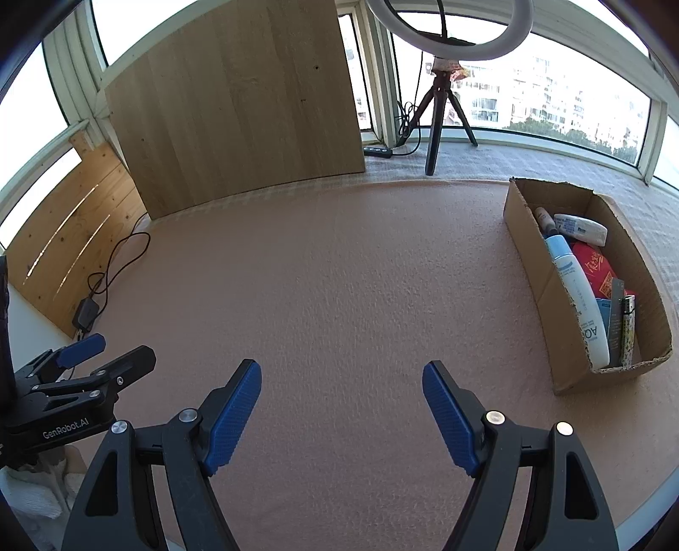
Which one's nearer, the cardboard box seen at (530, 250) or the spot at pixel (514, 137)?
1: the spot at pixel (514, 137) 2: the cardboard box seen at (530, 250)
2
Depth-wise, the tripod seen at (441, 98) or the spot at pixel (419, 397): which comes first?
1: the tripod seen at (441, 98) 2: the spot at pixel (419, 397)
2
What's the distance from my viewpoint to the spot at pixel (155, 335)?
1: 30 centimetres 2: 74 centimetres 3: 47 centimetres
1
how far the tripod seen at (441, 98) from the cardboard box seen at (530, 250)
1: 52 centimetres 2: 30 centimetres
2
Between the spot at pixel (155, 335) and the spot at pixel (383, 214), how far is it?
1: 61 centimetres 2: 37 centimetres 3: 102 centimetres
2
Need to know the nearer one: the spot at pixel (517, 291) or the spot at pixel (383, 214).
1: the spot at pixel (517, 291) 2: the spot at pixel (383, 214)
1
